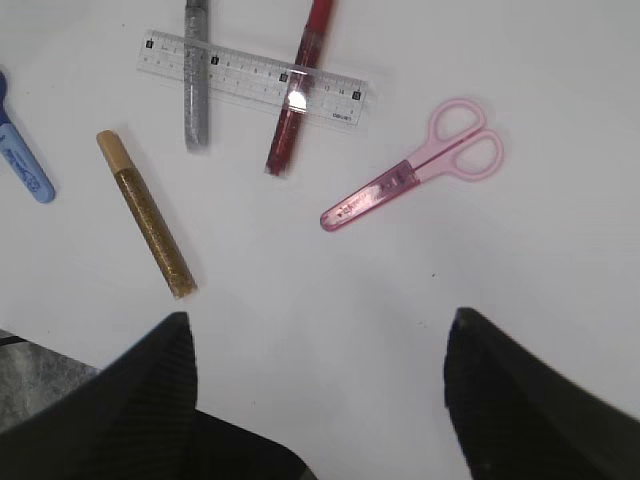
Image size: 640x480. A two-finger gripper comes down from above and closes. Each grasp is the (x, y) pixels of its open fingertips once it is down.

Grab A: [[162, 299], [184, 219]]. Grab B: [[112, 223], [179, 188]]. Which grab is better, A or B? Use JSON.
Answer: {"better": "B", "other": "slips"}

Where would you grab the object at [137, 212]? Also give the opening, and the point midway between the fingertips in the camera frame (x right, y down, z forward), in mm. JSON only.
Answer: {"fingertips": [[127, 225], [169, 199]], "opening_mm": 37, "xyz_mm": [-123, -6, 349]}

